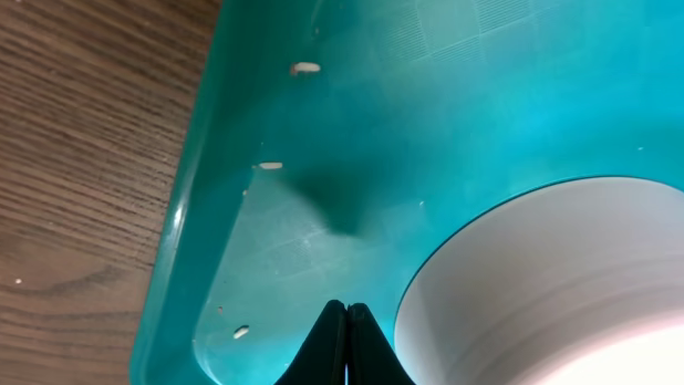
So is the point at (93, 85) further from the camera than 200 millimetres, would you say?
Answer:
No
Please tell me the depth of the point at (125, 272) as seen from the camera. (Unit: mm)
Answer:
It's 118 millimetres away.
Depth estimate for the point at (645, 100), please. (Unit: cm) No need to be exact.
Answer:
That's 9 centimetres.
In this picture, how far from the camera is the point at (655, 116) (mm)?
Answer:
96 millimetres or so.
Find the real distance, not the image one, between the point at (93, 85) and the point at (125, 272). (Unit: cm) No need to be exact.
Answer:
6 centimetres or so.
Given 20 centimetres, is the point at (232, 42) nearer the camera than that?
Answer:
Yes
